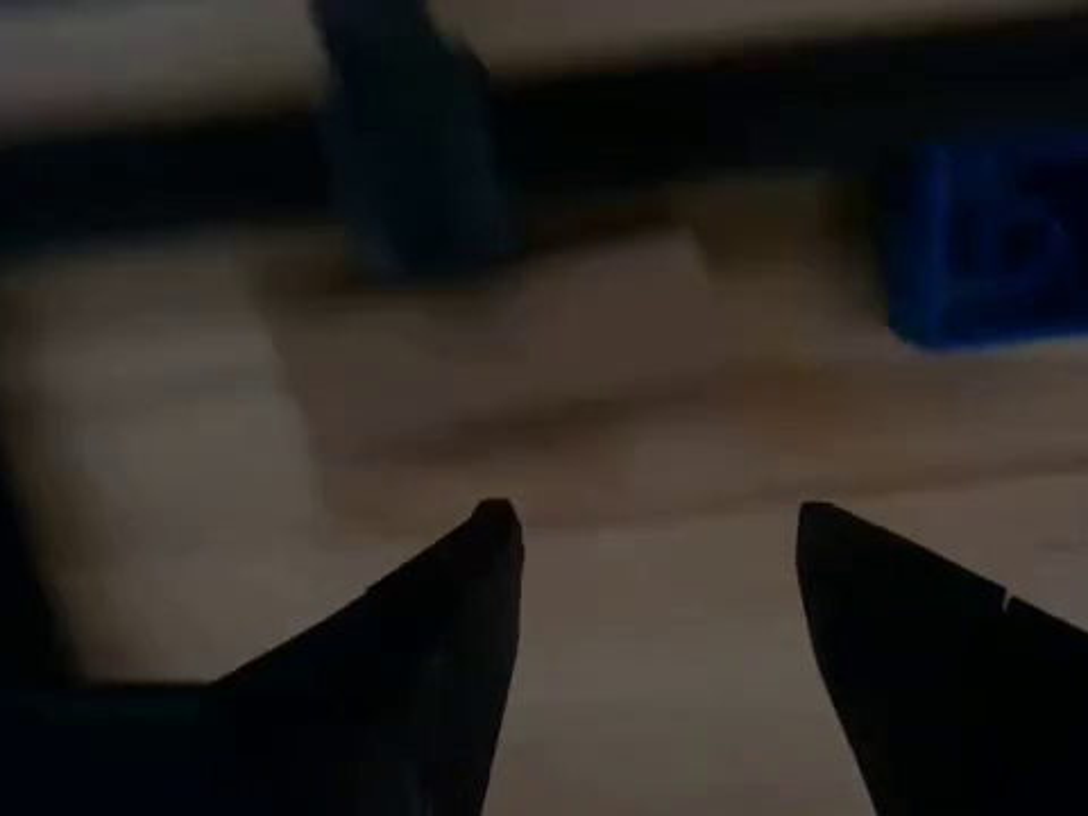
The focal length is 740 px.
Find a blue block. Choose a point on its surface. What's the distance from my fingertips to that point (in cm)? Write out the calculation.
Where the fingertips would meet: pixel (671, 543), depth ≈ 11.0 cm
Blue block: pixel (1007, 234), depth ≈ 11.7 cm
Forward = object depth - fingertip depth = 11.7 - 11.0 = 0.7 cm
Right of the fingertips ≈ 5.5 cm
Down from the fingertips ≈ -4.8 cm
Distance = √(forward² + right² + down²) = √(0.7² + 5.5² + (-4.8)²) = 7.3 cm
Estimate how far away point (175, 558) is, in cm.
15.1
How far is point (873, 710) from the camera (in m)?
0.085
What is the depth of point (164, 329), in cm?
13.8
